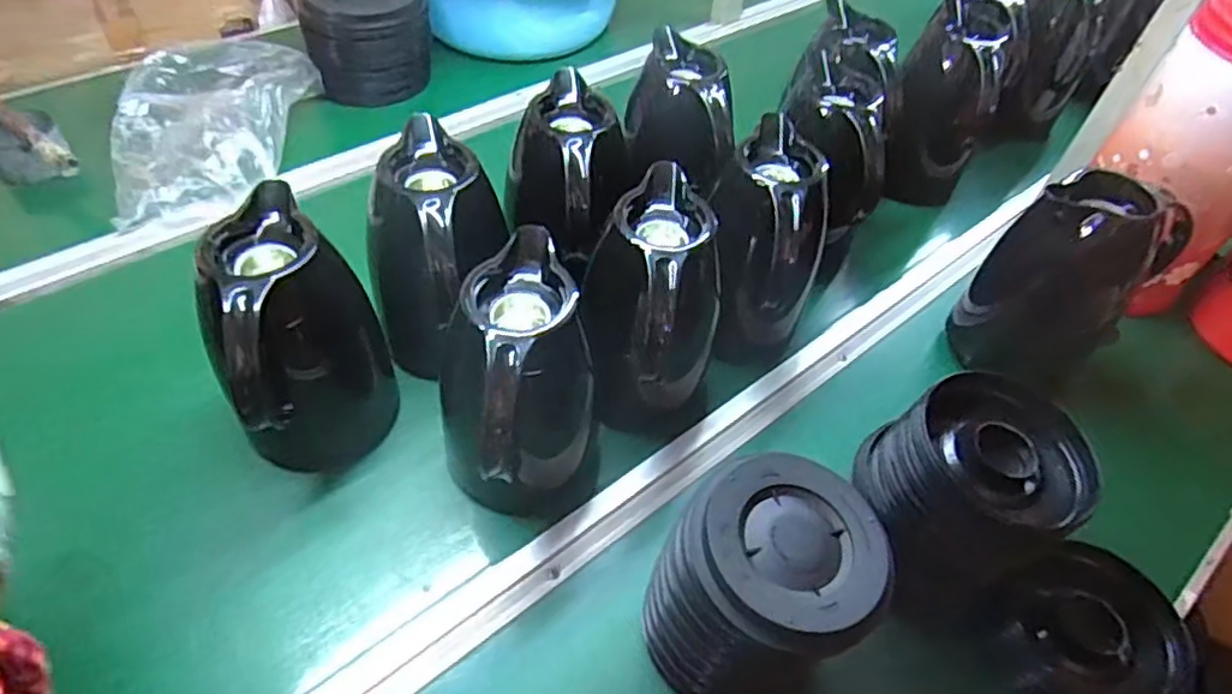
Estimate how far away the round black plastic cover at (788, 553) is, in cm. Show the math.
Edge pixels: (692, 555), (893, 555)
Real span ≈ 11.8 cm
Apparent span = 893 - 692 = 201 px
Focal length ≈ 720 px
Depth = focal length · real span / apparent span = 720 · 11.8 / 201 = 42.3 cm
